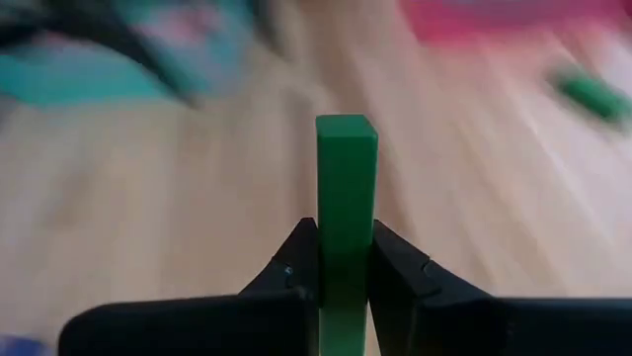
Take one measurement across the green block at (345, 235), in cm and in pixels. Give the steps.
True span ≈ 1.4 cm
Edge pixels: (320, 235), (372, 235)
Span in the image = 372 − 320 = 52 px
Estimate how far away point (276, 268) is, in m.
0.07
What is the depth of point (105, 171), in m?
0.29
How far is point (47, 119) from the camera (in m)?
0.33
